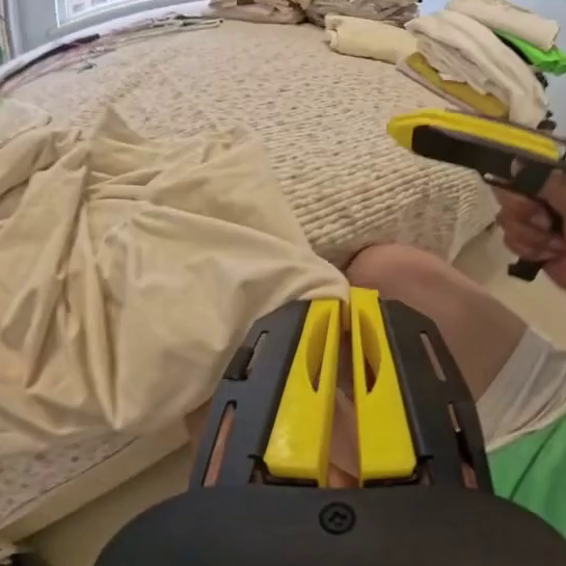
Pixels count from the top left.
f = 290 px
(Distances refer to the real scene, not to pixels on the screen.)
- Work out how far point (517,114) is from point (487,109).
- Close to 7.0 cm.
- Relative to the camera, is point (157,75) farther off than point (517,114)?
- yes
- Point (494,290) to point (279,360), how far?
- Roughly 113.9 cm in a straight line.
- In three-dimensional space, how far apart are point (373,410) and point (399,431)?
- Somewhere around 0.9 cm.
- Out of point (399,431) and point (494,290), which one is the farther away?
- That would be point (494,290).
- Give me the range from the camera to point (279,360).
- 8.7 cm.
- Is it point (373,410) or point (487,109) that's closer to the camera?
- Pretty sure it's point (373,410).
